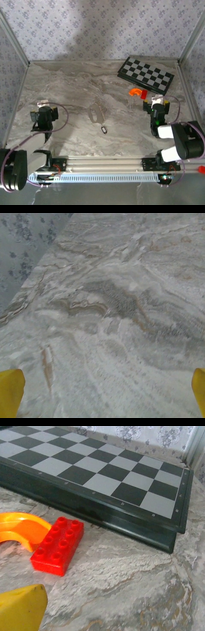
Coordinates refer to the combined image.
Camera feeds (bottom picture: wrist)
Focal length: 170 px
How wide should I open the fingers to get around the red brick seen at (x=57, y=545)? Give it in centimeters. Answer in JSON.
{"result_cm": 3.4}
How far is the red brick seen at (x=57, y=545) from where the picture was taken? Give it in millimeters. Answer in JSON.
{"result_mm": 170}
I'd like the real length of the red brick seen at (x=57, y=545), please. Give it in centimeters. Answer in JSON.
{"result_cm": 6.4}
